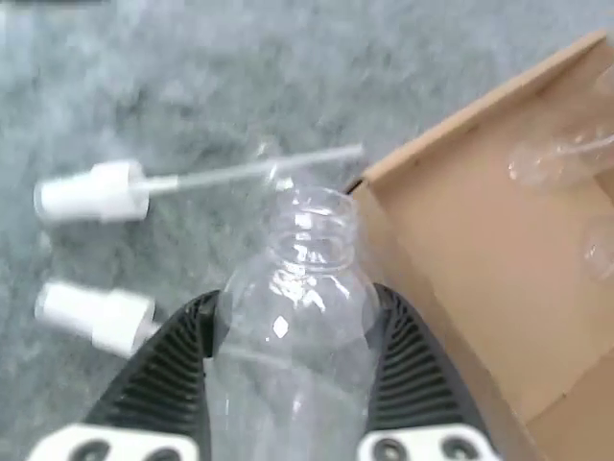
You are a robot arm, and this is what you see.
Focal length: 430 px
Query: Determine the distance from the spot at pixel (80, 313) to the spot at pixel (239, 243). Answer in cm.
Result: 7.2
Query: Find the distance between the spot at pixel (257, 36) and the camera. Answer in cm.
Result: 22.9
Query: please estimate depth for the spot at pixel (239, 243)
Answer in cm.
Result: 20.7
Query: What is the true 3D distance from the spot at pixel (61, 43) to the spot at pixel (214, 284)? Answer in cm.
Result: 13.5
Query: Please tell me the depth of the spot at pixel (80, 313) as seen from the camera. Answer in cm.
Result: 17.6
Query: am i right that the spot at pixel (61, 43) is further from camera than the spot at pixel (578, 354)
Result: no
